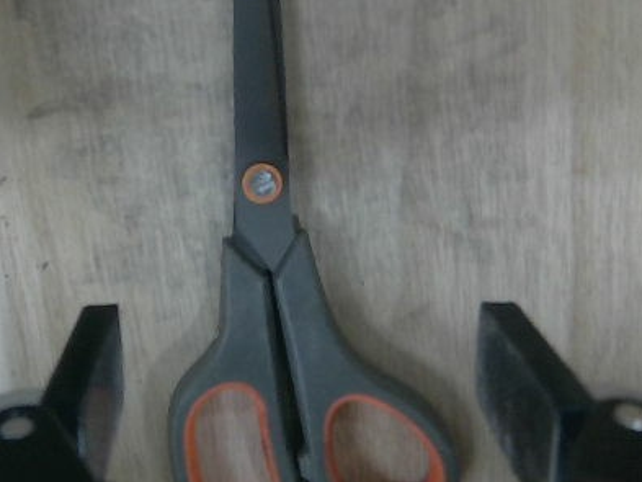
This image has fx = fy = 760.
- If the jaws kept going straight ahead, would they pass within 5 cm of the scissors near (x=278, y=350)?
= Yes.
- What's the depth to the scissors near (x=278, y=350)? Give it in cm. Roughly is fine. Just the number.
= 20
